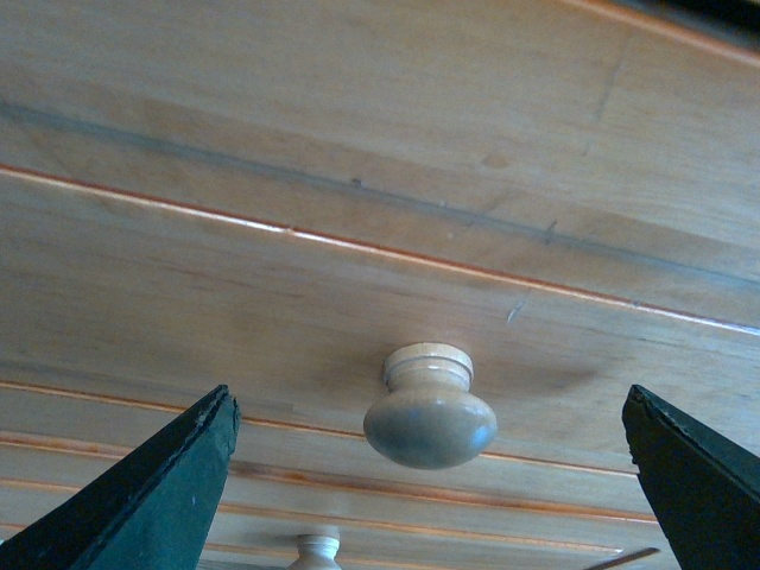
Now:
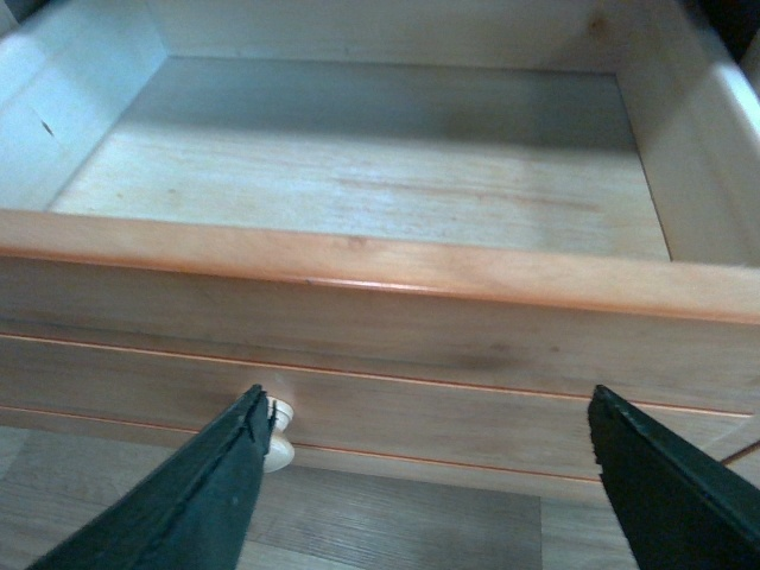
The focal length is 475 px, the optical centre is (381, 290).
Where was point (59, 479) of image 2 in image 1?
out of view
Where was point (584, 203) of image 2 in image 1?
out of view
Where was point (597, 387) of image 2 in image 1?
on the gripper
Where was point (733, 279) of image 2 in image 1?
out of view
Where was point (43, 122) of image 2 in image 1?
out of view
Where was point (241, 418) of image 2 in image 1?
on the gripper
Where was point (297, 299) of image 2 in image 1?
moved
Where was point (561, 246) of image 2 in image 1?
out of view
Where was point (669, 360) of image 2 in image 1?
out of view
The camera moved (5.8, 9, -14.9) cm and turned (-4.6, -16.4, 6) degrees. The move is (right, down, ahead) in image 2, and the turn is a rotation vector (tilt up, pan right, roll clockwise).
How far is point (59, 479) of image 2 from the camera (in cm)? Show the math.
Match in image 1: out of view, so can't triangulate
Depth ≈ 47.9 cm
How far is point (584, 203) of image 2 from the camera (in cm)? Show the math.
Match in image 1: out of view, so can't triangulate
Depth ≈ 25.5 cm
